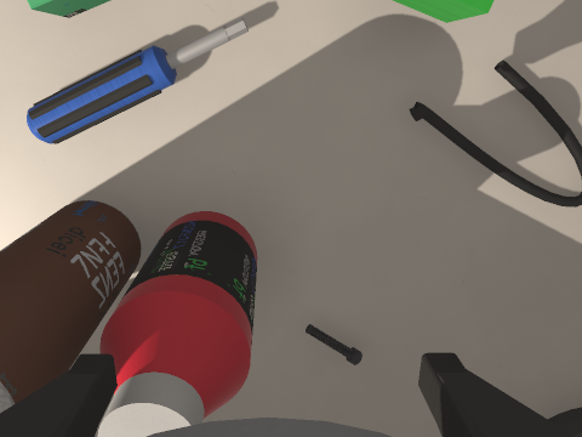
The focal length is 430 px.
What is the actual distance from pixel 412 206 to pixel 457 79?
6.9cm

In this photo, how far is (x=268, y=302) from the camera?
0.850 feet

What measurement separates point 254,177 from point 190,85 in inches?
2.26

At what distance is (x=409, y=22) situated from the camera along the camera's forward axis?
0.688ft

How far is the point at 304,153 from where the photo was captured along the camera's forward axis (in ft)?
0.751

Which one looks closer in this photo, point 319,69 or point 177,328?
point 177,328

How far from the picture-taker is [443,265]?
0.838ft

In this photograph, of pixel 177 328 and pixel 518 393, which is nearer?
pixel 177 328

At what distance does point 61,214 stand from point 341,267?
0.154m

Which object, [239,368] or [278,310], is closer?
[239,368]

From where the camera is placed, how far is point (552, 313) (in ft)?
0.885

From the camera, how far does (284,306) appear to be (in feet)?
0.854

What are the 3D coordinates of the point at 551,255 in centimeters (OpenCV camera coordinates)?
(15.0, 2.2, 25.6)

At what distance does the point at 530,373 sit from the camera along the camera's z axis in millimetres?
285

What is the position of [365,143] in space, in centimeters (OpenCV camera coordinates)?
(3.9, -3.9, 22.9)

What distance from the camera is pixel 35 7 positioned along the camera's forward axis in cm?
16.8

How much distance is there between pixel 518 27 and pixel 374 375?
8.41 inches
